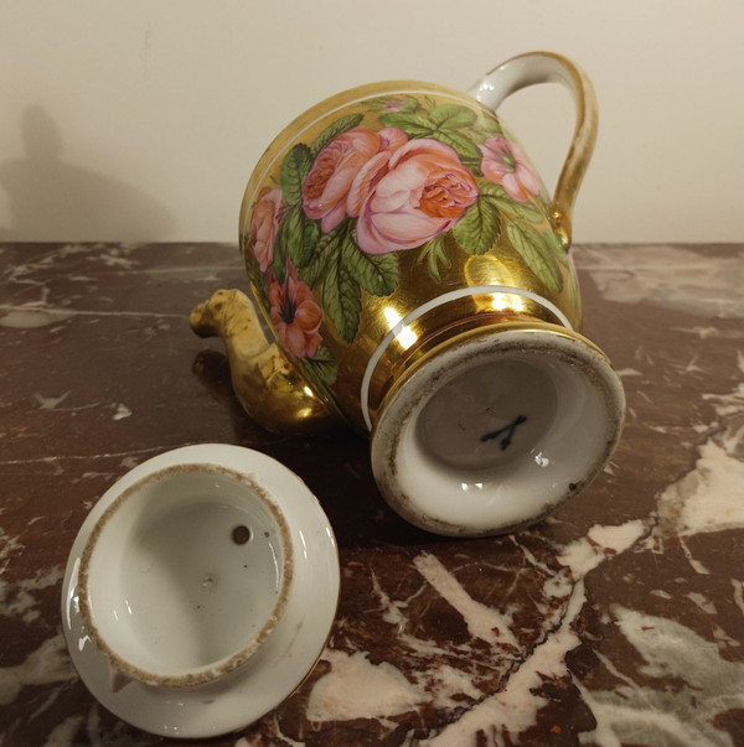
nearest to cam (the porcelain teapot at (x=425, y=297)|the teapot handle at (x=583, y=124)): porcelain teapot
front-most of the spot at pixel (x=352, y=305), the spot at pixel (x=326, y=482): spot at pixel (x=352, y=305)
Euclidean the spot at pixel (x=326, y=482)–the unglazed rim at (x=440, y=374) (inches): 4.0
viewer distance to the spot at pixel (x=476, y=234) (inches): 13.2
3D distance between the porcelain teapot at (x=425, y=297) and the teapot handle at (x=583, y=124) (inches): 4.0
